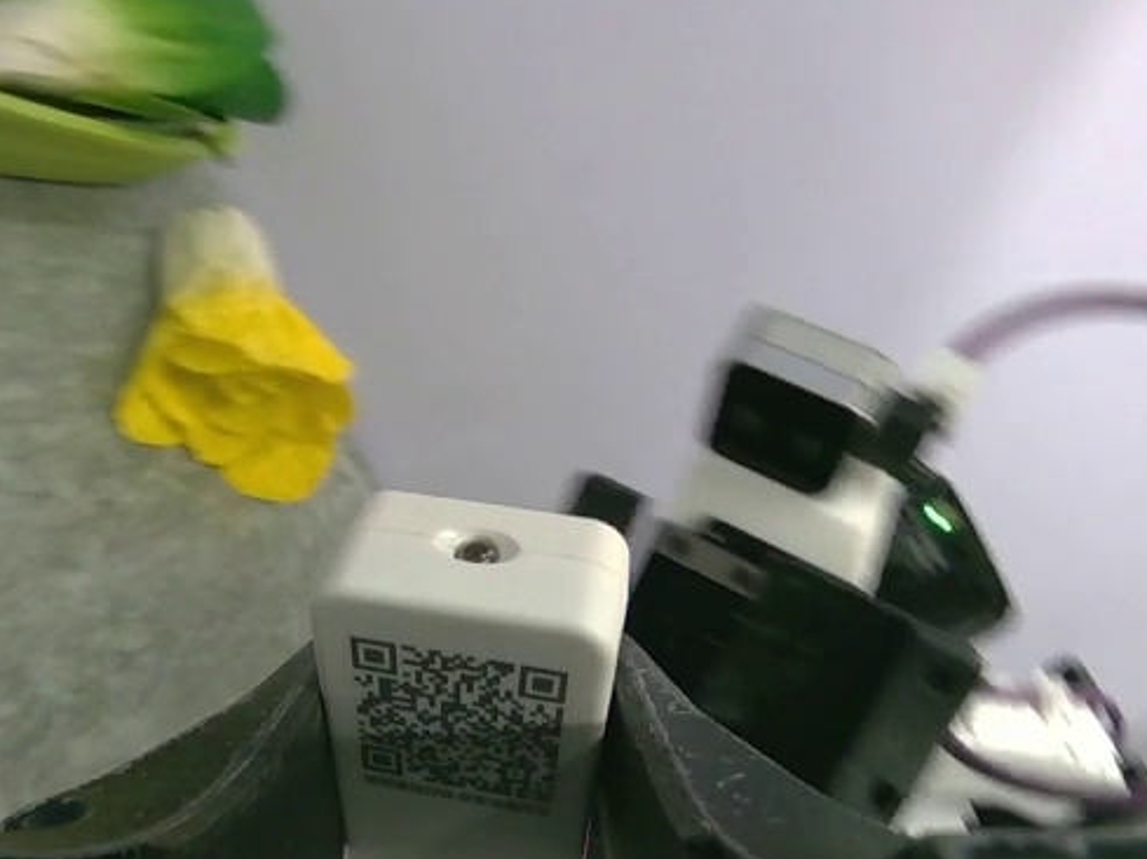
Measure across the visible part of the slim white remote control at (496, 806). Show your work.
True span: about 3.3 cm
Edge pixels: (339, 780), (587, 821)
Span in pixels = sqrt((587 - 339)^2 + (821 - 780)^2) = 251 px
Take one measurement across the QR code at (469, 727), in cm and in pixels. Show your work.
True span: about 2.5 cm
Edge pixels: (358, 709), (560, 743)
Span in pixels = sqrt((560 - 358)^2 + (743 - 709)^2) = 205 px
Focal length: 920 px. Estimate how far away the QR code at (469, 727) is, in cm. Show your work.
Distance = focal length * true span / span in pixels = 920 * 2.5 / 205 = 11.2 cm
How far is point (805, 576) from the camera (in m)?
0.24
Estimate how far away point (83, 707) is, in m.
0.42
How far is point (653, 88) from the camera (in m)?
0.73
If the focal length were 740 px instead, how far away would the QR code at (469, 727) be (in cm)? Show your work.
Distance = focal length * true span / span in pixels = 740 * 2.5 / 205 = 9.0 cm
